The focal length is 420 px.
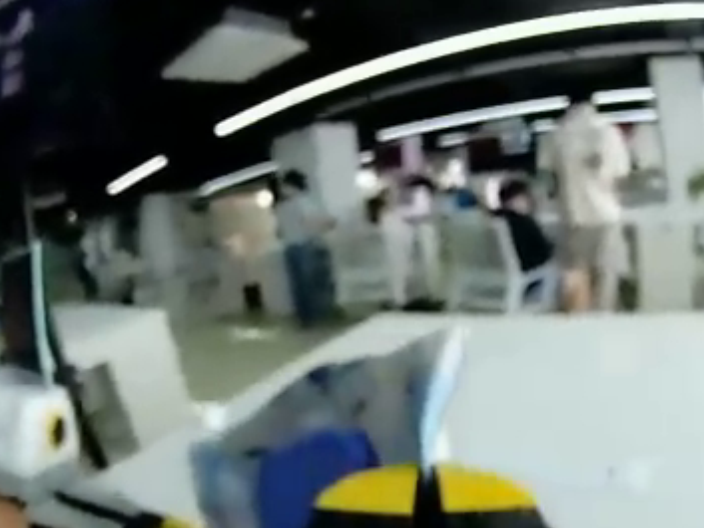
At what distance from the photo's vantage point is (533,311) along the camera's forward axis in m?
2.18

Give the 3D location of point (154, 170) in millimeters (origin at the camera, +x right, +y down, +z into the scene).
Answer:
(-2737, -1274, 5274)

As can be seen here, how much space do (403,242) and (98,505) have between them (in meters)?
3.05

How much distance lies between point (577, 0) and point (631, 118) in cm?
230.4

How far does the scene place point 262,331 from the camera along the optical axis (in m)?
4.22

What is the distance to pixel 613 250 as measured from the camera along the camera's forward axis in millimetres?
2365

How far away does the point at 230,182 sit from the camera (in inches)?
221.91

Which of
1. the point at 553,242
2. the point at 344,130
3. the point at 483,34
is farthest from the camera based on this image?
the point at 344,130

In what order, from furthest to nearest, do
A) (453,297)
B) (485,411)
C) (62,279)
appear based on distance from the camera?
(62,279) > (453,297) > (485,411)

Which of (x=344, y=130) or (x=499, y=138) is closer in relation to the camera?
(x=499, y=138)

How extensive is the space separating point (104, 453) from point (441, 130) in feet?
18.50

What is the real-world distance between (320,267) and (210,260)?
2.42m

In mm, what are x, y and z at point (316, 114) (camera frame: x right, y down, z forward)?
(-551, -2097, 5717)

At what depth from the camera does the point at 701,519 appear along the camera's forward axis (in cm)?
25.2

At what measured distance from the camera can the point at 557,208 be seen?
241.0 centimetres

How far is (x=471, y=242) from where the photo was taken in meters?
2.37

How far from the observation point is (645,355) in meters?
0.63

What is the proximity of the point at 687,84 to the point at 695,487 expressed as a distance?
563.3 centimetres

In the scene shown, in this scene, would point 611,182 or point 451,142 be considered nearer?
point 611,182

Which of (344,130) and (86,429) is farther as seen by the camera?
(344,130)

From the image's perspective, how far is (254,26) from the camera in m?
2.76

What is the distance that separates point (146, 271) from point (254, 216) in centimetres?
164.2

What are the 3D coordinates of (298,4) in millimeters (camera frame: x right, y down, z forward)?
(-495, -2010, 2854)
